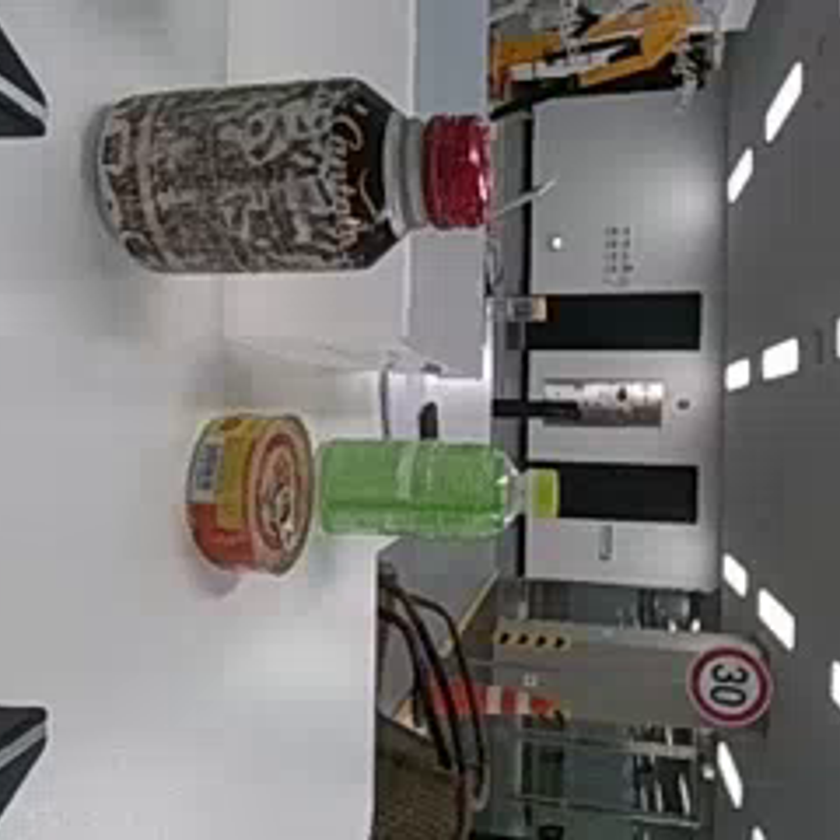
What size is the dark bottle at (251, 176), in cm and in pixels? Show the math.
True size: about 13.3 cm
Opposite edges: (99, 176), (488, 176)
Apparent size = 488 - 99 = 389 px
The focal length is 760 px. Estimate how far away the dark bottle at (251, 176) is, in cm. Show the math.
Depth = focal length * true size / apparent size = 760 * 13.3 / 389 = 26.0 cm
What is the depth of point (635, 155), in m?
6.304
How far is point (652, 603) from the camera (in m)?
6.479
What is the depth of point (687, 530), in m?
6.404
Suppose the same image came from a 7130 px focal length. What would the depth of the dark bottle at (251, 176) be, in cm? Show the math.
Depth = focal length * true size / apparent size = 7130 * 13.3 / 389 = 243.8 cm
